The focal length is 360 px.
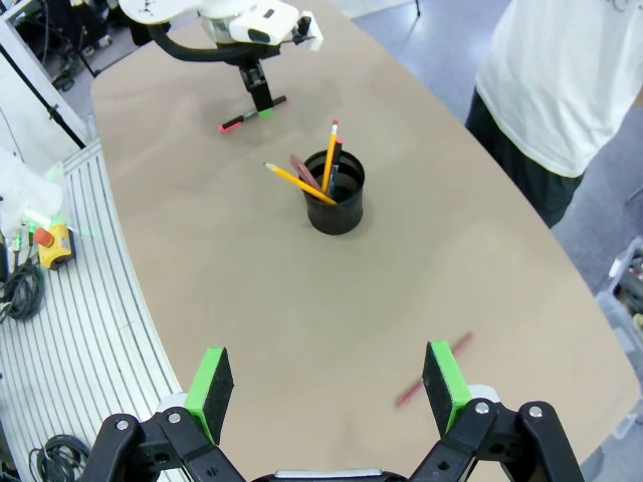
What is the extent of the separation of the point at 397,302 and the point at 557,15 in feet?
1.762

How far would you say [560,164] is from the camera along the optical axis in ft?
2.037

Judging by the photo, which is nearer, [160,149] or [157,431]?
[157,431]

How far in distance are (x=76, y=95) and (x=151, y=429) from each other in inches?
112.21

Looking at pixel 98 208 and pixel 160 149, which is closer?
pixel 160 149

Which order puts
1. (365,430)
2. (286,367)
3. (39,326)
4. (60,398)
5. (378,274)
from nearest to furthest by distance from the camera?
(365,430) → (286,367) → (378,274) → (60,398) → (39,326)

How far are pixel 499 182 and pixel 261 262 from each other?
39.7 cm

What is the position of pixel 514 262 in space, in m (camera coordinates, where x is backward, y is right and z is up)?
(-0.492, 0.287, -0.020)

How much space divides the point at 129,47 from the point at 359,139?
252.9 cm

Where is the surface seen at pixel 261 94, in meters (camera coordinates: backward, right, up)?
(-0.527, -0.093, 0.239)

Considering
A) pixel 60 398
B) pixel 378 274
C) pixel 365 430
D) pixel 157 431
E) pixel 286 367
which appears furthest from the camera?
pixel 60 398

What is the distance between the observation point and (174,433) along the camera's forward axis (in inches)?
3.59

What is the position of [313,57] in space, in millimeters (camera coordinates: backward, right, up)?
(-668, -16, 385)

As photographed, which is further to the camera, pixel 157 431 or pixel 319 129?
pixel 319 129

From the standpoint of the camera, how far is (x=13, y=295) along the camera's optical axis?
0.656 metres

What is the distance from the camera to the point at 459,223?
521mm

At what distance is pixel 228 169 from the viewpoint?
1.923 ft

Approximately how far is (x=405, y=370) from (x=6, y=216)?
0.918 m

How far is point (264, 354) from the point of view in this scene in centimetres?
47.7

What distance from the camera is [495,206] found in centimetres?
52.5

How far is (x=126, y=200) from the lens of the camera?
1.917 ft

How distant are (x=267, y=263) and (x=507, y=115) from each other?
56.7 centimetres

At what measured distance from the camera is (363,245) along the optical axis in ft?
1.709
